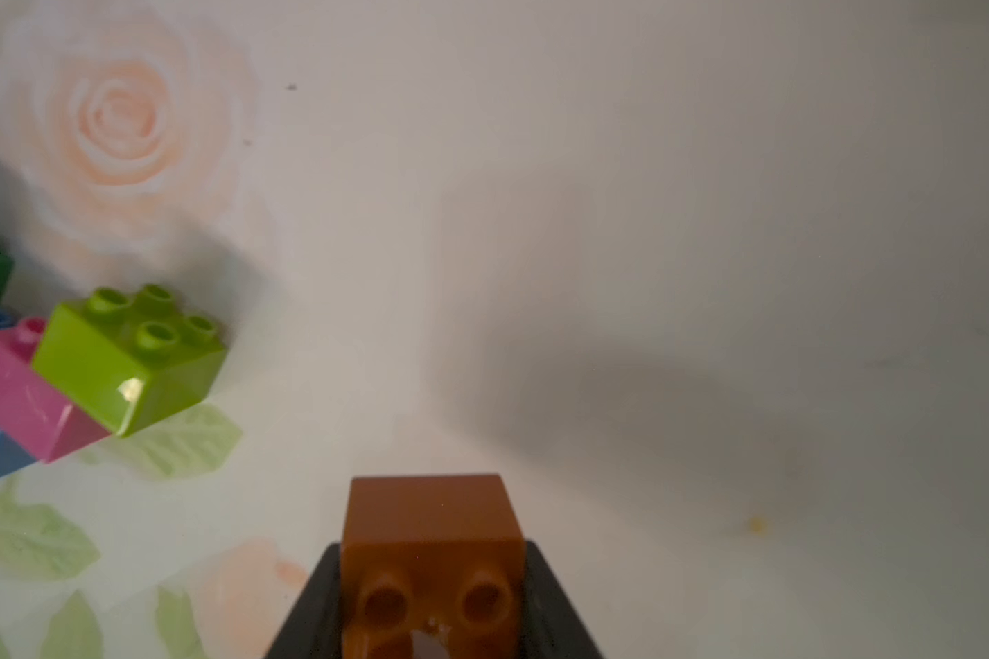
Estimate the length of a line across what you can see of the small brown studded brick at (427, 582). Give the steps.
Actual span ≈ 3.0 cm
Edges: (341, 582), (522, 582)
Apparent span = 522 − 341 = 181 px
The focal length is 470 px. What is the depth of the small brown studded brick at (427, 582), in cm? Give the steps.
Depth = focal length × actual span / apparent span = 470 × 3.0 / 181 = 7.8 cm
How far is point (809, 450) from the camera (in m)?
0.13
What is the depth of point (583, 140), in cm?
13.0
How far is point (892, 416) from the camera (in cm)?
12.2
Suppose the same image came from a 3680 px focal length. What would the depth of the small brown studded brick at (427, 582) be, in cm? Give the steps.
Depth = focal length × actual span / apparent span = 3680 × 3.0 / 181 = 61.0 cm
